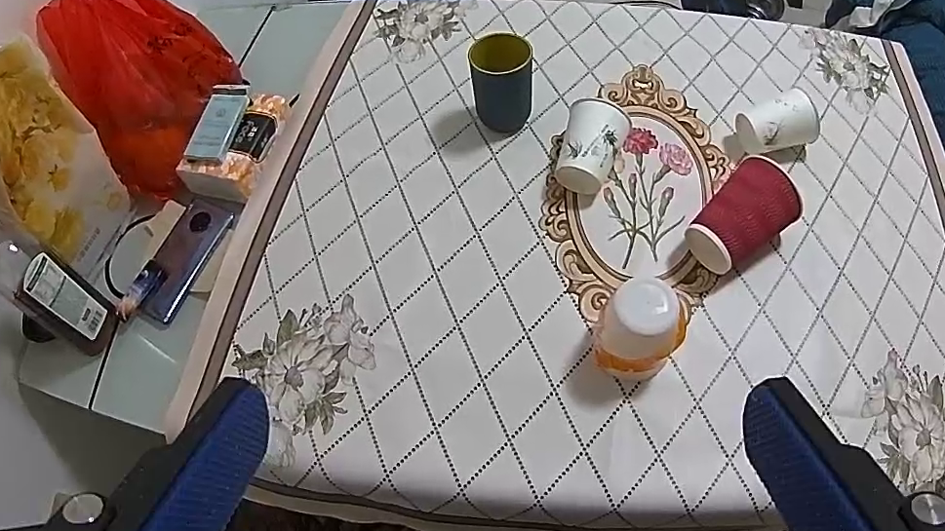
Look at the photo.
If the phone's image x-coordinate (increasing rightward) were mistakenly reported using the white floral cup at pixel [590, 159]'s, would the value be too small or too large? Answer: too large
In a Ken Burns effect going from the white floral cup at pixel [590, 159] to the phone, does the view drift left or right? Answer: left
Suppose someone at the camera is told the dark green cup at pixel [502, 81] is leftward of the red ribbed cup at pixel [743, 214]. Were they told the truth? Answer: yes
Which side, right or left, should the arm veer to deliberately nudge the snack bag at pixel [20, 150]? Answer: left
